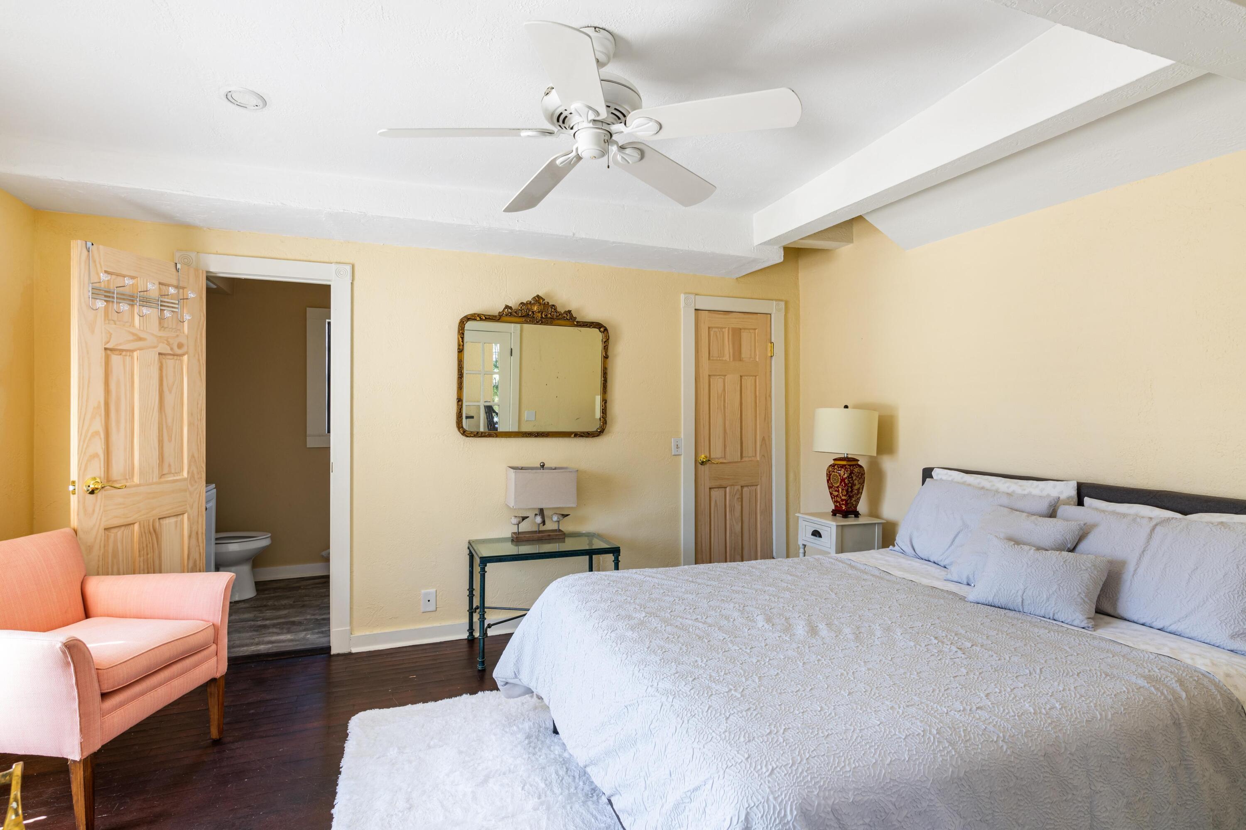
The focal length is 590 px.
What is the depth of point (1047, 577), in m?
1.924
